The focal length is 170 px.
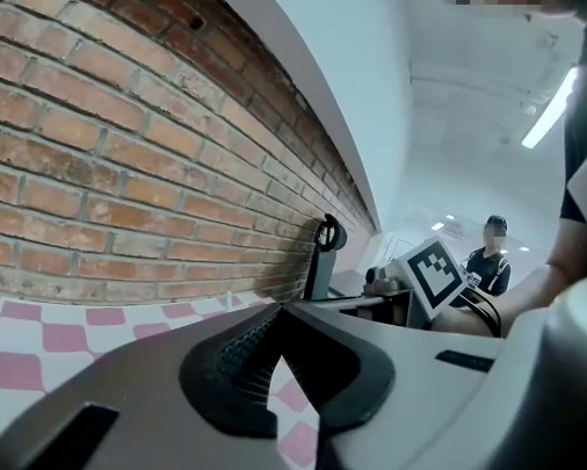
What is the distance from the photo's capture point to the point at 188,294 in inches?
16.99

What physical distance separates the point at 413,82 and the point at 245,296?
2.277 m

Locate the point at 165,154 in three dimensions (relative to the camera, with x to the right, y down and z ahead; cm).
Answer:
(-24.4, -14.9, 26.2)

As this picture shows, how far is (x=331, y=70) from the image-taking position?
320 mm

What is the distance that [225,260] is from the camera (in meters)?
0.499

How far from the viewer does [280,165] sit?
52.4cm

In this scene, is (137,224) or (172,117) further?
(137,224)

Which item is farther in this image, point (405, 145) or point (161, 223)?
point (405, 145)

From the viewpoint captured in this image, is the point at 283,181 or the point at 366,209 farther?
the point at 366,209

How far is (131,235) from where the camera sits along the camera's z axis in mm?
266

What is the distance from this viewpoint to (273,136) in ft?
1.483

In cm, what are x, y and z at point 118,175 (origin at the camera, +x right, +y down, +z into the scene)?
(-30.3, -9.5, 21.0)

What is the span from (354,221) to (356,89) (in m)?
1.143

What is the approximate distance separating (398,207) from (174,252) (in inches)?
118.55

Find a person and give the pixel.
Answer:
(493, 255)

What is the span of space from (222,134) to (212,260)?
33.2 cm

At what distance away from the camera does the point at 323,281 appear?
0.800 m

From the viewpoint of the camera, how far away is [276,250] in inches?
27.35
